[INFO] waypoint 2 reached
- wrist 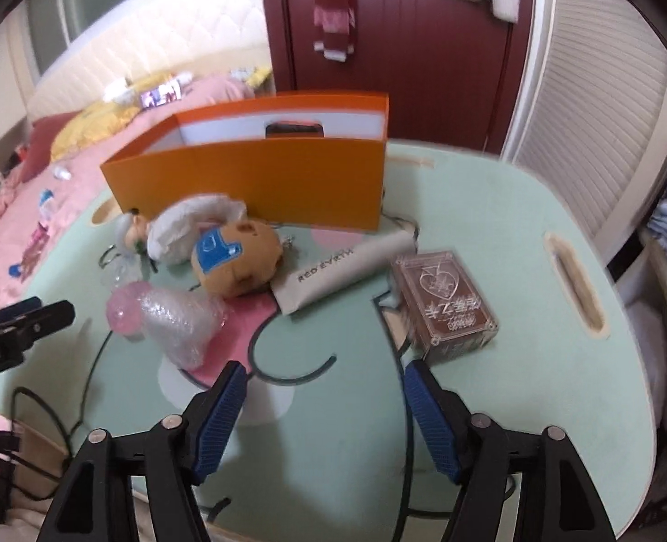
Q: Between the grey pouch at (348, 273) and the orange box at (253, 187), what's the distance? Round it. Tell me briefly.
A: I'd say 9 cm.
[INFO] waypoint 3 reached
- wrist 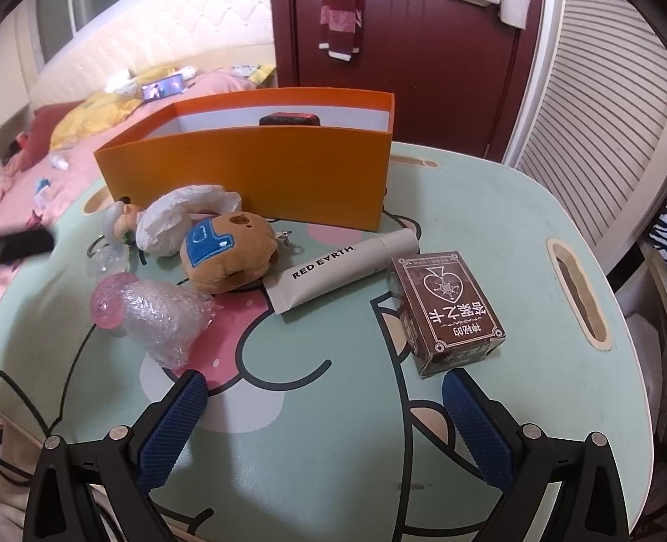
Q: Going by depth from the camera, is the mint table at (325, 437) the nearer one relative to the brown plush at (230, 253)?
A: Yes.
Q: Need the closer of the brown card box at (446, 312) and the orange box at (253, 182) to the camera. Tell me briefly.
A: The brown card box is closer.
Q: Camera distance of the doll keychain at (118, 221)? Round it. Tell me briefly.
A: Estimated at 15 cm.
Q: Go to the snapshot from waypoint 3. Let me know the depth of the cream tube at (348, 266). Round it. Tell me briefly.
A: Approximately 14 cm.
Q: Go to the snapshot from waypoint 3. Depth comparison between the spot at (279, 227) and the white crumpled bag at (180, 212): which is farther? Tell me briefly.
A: Looks like the spot at (279, 227).
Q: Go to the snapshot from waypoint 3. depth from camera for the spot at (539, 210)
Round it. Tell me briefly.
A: Around 22 cm.
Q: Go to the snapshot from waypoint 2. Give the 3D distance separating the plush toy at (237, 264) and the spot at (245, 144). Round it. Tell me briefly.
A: About 7 cm apart.
